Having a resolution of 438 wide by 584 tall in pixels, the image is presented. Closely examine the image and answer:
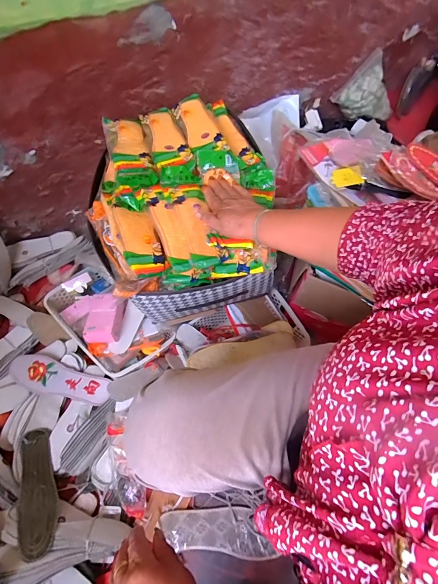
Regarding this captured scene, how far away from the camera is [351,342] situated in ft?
0.846

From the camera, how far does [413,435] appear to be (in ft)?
0.551

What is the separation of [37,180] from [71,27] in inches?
14.16

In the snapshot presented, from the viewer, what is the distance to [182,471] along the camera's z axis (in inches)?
11.27

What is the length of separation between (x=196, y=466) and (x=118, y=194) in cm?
47.0

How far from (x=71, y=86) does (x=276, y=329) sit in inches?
28.65

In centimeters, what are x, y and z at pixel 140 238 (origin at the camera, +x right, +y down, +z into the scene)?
(-13.6, -9.3, 53.5)

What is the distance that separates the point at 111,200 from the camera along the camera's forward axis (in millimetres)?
572

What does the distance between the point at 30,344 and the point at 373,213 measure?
2.598ft

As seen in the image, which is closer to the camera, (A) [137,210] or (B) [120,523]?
(A) [137,210]

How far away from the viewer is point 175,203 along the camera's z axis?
0.558m

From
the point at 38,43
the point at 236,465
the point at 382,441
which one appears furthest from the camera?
the point at 38,43

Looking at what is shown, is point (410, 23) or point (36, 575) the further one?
point (410, 23)

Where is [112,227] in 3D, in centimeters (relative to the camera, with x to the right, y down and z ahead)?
(-19.4, -11.8, 56.0)

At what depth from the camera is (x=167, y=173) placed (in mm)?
577

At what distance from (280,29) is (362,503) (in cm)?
112.3

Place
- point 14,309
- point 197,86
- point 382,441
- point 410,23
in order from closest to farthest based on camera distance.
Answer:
point 382,441
point 14,309
point 197,86
point 410,23

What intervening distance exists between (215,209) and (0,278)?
24.89 inches

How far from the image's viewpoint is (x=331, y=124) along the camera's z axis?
43.19 inches

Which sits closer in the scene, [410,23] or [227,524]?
[227,524]

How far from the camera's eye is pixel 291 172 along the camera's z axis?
86.5 centimetres

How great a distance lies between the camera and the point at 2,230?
0.874 meters

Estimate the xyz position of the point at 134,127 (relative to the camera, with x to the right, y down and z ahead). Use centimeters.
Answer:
(-18.2, -35.2, 66.0)
